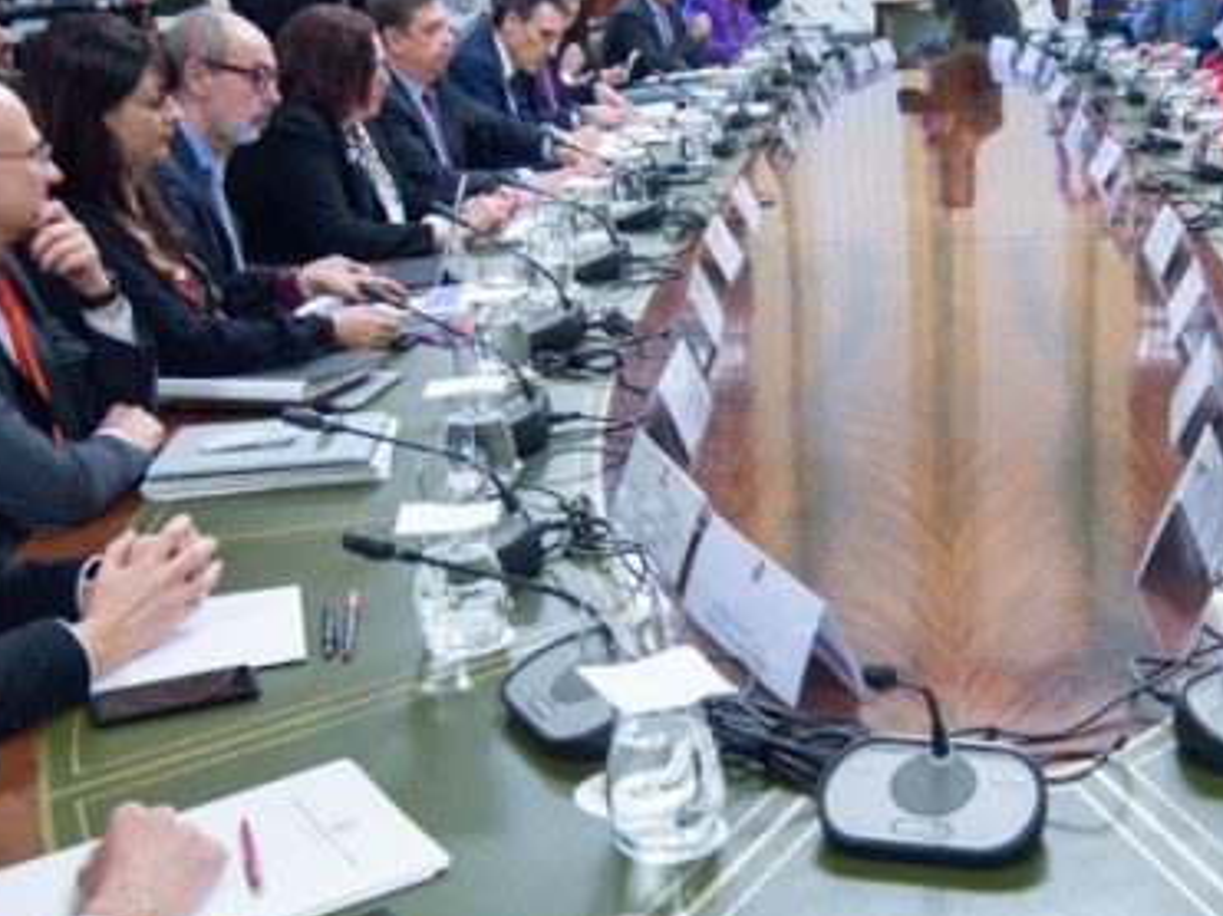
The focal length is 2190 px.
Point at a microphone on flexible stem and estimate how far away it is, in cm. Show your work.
Location: (542, 667)
Edge pixels: (347, 532), (614, 736)
Apparent span = sqrt((614 - 347)**2 + (736 - 532)**2) = 336 px
Real span ~ 27.4 cm
Depth = focal length * real span / apparent span = 2190 * 27.4 / 336 = 178.6 cm
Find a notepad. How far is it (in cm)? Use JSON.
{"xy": [291, 841], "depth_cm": 163.2}
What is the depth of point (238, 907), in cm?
156.0
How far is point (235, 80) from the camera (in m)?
3.596
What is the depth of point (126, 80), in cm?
289.4
